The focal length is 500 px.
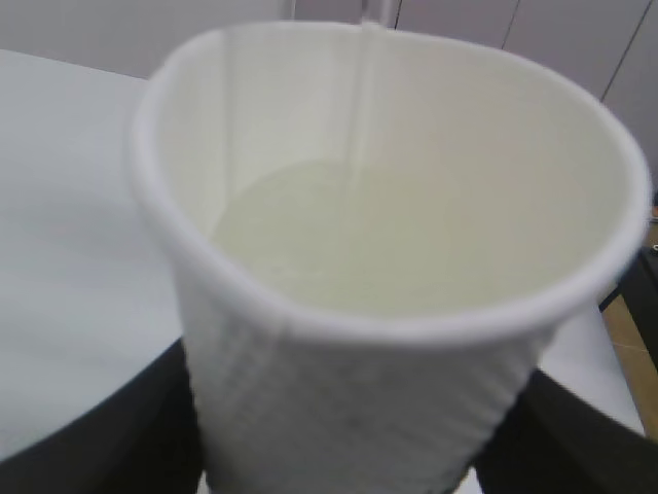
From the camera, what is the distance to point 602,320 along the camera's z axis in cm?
31.8

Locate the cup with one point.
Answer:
(391, 258)

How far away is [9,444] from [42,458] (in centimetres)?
17.0

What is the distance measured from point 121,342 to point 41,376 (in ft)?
0.118

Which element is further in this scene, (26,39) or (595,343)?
(26,39)

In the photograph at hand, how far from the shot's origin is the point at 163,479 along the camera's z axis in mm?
86

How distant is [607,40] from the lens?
4.399 ft

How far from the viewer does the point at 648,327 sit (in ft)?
0.923

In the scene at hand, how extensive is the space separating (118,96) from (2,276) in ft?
0.750

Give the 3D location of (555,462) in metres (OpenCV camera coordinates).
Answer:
(0.033, 0.034, 0.074)

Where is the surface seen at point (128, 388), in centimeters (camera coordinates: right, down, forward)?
(-3.5, 2.7, 8.8)

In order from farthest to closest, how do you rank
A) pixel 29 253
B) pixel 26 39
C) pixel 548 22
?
pixel 548 22 → pixel 26 39 → pixel 29 253

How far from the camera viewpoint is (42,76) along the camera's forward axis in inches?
17.68

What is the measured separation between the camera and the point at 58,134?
383 mm

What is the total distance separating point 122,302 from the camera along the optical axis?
26.9 centimetres

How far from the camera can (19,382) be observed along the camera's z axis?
224 millimetres

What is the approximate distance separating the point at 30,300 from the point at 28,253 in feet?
0.119

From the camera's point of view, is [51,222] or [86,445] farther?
[51,222]
